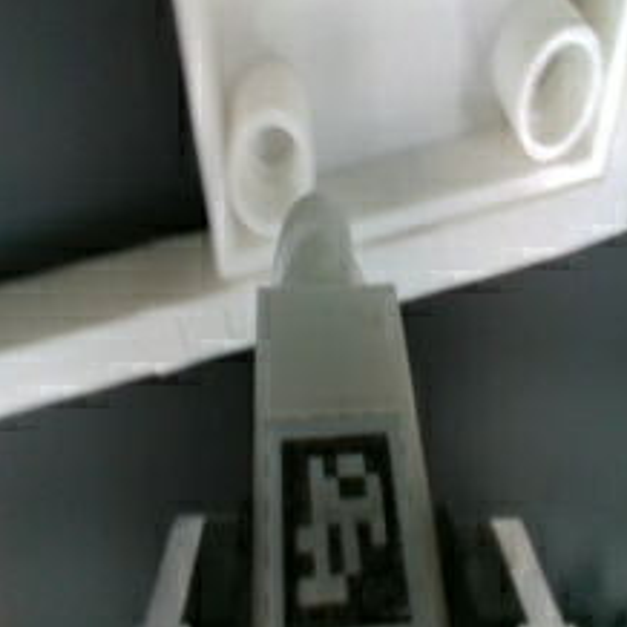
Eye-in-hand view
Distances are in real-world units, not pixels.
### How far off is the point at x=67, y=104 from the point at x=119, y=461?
12.3cm

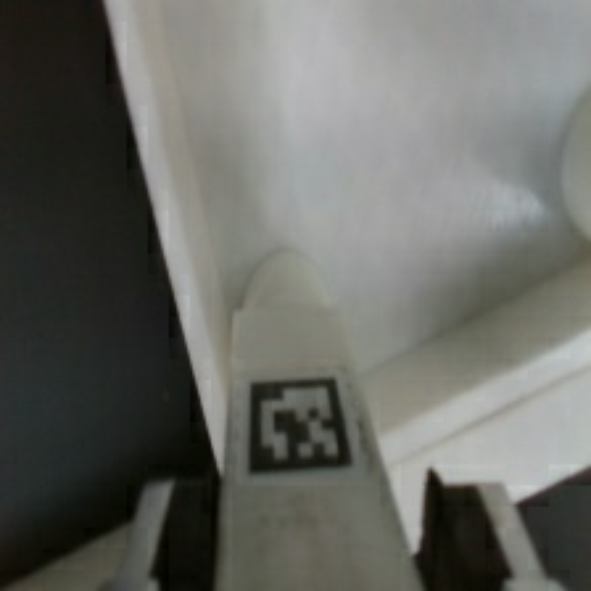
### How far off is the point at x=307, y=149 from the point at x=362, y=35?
2.6cm

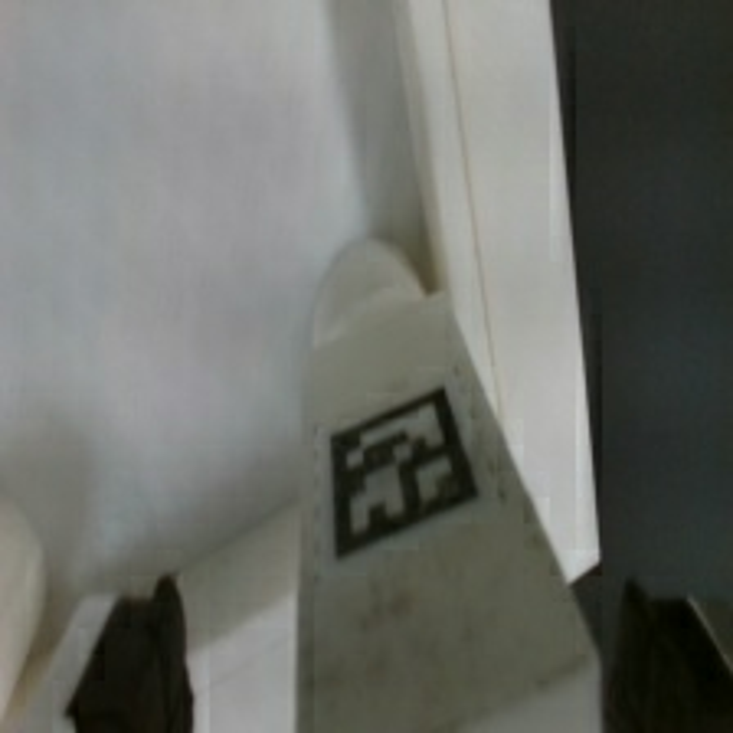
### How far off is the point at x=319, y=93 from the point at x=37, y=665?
12.4cm

